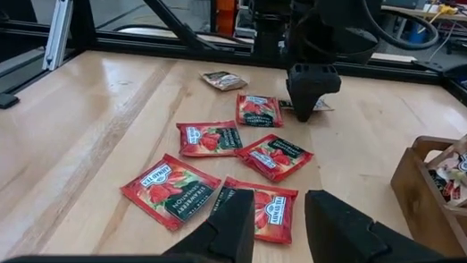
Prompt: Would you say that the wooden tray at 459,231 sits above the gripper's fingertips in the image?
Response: No.

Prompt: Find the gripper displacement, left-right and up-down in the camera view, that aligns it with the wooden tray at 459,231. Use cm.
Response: Right: 14.2 cm; down: 7.7 cm.

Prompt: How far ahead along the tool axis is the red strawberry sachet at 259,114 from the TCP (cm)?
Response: 30.4 cm.

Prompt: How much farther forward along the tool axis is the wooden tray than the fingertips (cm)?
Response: 7.9 cm.

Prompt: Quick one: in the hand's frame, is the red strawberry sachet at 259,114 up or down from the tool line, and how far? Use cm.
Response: Down: 4.6 cm.

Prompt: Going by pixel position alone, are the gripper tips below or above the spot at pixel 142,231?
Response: Above.

